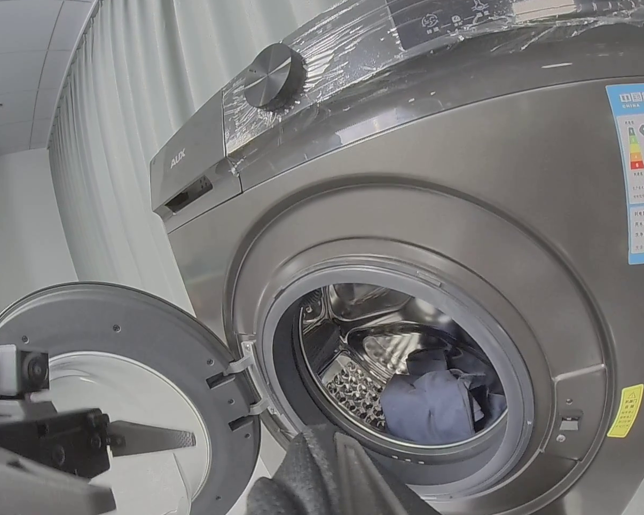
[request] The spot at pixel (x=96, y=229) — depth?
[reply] 199.1 centimeters
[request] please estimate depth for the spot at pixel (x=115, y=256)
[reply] 185.2 centimeters
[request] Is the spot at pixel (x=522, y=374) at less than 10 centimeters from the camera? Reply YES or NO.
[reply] NO
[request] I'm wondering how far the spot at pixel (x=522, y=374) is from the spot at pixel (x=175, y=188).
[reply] 43.2 centimeters
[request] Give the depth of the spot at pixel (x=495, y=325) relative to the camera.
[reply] 18.6 centimeters
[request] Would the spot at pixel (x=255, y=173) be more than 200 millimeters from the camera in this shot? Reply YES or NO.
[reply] YES
